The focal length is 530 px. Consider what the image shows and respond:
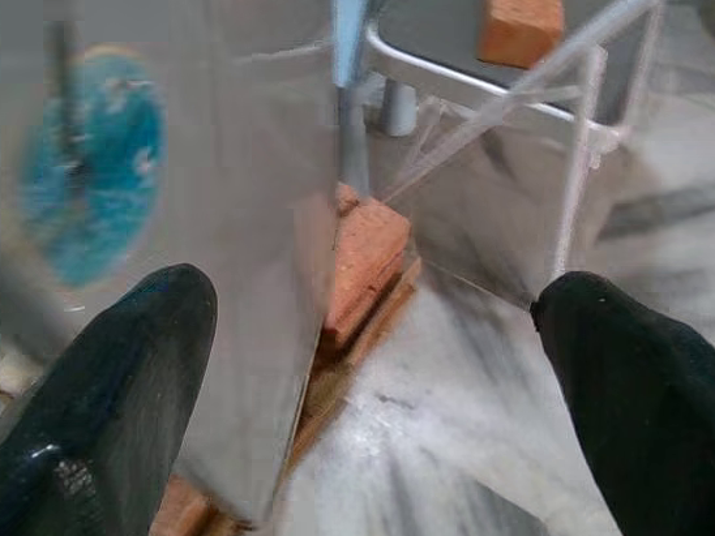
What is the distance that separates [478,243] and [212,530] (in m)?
0.678

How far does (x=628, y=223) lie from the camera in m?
1.079

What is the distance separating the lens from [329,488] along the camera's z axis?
2.595 feet

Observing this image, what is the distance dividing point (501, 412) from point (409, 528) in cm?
23.3

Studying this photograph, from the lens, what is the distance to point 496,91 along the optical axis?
2.228ft

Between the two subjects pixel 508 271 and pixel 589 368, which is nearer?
pixel 589 368

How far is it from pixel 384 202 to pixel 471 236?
23.8 cm

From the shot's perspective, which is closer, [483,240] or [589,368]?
[589,368]

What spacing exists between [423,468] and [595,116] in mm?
552

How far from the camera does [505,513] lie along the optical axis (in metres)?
0.781

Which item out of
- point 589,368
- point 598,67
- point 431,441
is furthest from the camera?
point 431,441

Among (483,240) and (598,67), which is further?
(483,240)

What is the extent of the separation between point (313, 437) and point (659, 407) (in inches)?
31.65

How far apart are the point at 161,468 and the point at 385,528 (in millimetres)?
774

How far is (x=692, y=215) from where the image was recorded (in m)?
1.096

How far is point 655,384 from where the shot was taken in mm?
70

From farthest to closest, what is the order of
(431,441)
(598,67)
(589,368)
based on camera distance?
(431,441), (598,67), (589,368)

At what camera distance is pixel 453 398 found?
87.2 centimetres

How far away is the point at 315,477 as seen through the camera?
2.619 ft

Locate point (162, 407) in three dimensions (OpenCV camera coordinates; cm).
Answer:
(-2.8, 2.0, 7.4)

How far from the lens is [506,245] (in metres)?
1.038

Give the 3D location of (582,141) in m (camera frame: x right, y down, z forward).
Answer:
(0.282, -0.159, 0.673)

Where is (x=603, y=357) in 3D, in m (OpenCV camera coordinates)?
(0.037, 0.014, 0.082)
